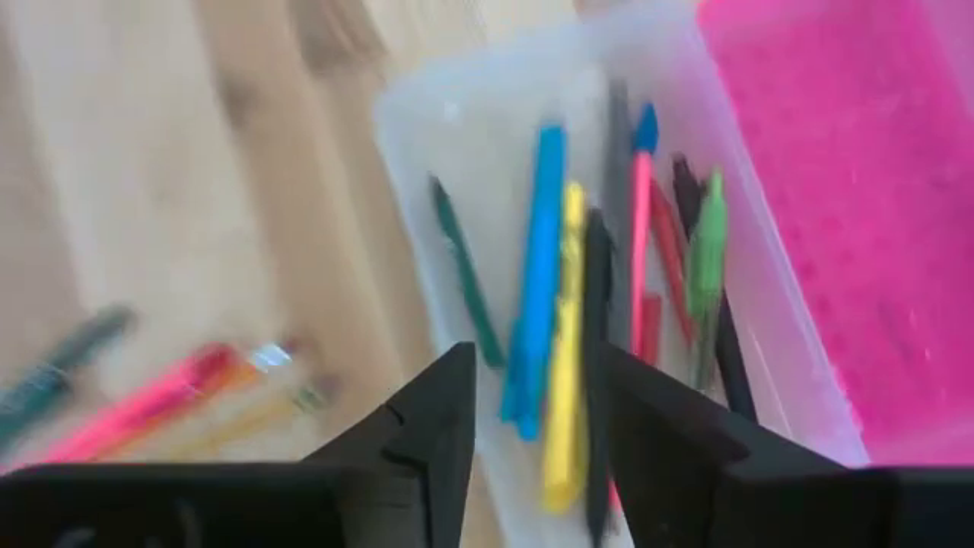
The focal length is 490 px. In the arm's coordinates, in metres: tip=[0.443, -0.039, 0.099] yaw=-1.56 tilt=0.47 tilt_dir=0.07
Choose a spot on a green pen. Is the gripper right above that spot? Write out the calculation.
Green pen: at (489, 341)
Where the gripper would land: (521, 346)
Error right in the picture ~ -0.013 m
Error up in the picture ~ 0.002 m
Picture right, in the arm's axes = (cos(yaw), sin(yaw)) = (cos(-1.56), sin(-1.56)) = (0.011, -1.000)
Picture up, in the arm's axes = (-sin(yaw), cos(yaw)) = (1.000, 0.011)
Move = error right * picture right + error up * picture up = -0.013 * (0.011, -1.000) + 0.002 * (1.000, 0.011) = (0.002, 0.013) m
Target = tip + move = (0.443, -0.039) + (0.002, 0.013) = (0.445, -0.026) m
Length of the move = sqrt(0.002**2 + 0.013**2) = 0.013 m
Lined up (within 0.02 m)? 0.013 < 0.02, so yes
